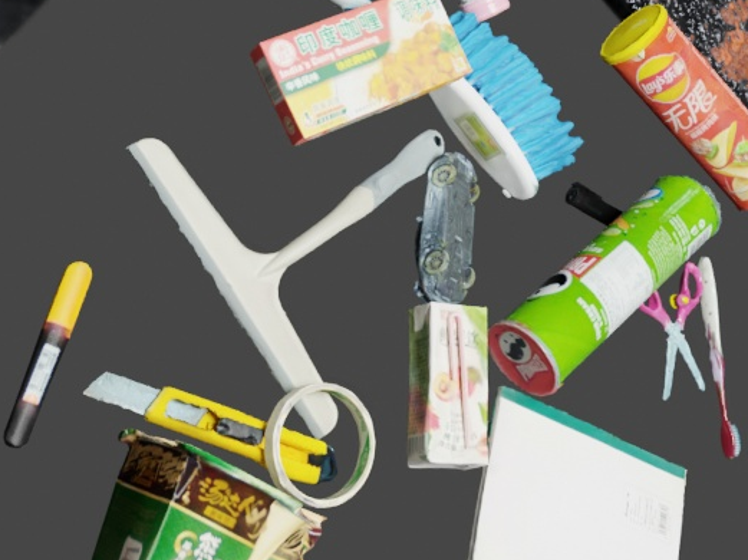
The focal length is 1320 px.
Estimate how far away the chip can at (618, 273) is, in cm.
109.3
